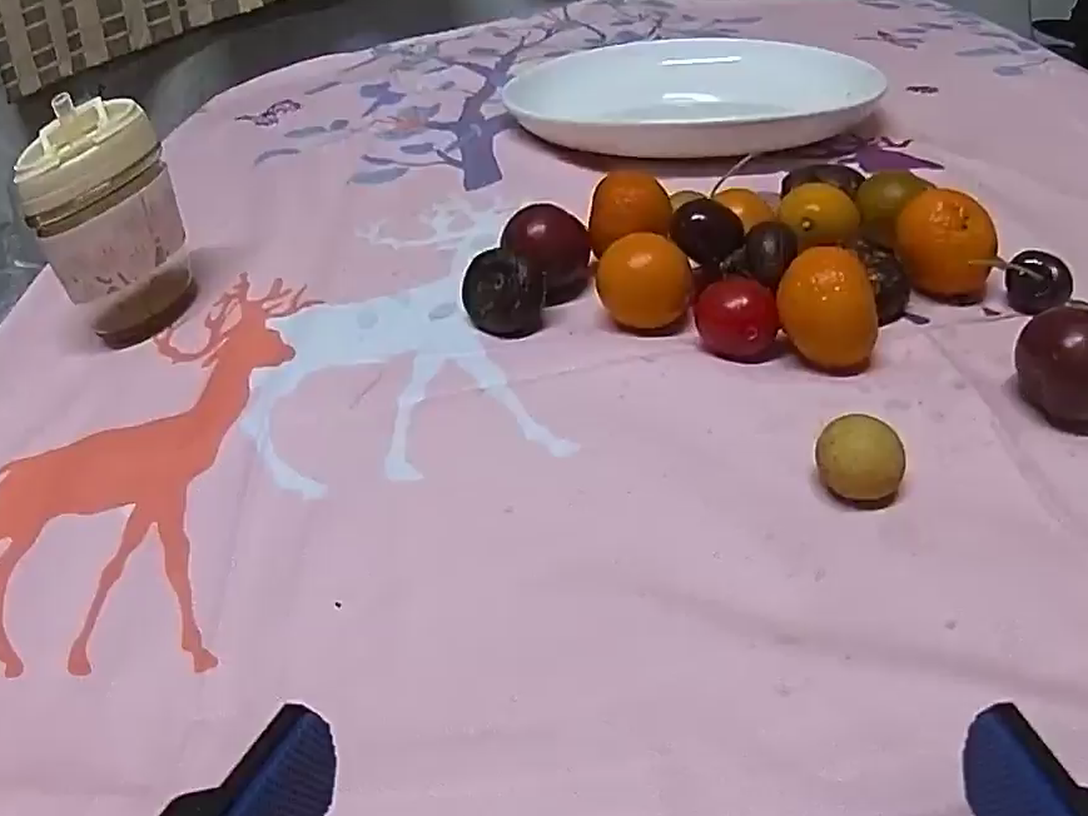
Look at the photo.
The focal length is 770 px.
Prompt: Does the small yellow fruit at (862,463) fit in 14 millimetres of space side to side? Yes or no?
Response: No.

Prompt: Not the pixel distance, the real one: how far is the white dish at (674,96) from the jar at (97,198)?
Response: Around 38.9 centimetres.

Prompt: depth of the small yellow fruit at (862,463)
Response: Around 21.2 centimetres.

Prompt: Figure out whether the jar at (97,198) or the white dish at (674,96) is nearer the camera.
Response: The jar.

